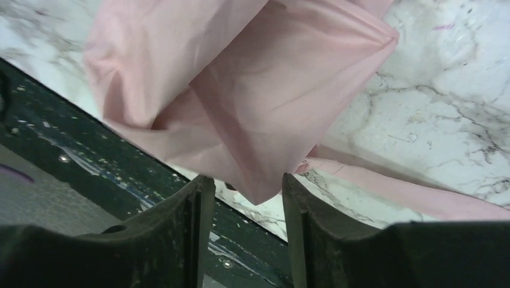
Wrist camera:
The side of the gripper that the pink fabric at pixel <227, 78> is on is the left.
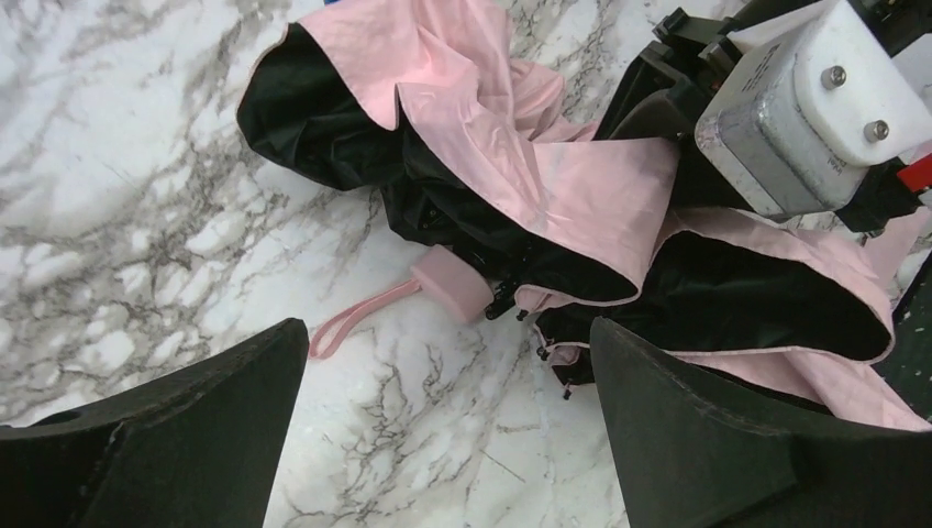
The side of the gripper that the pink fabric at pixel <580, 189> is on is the right.
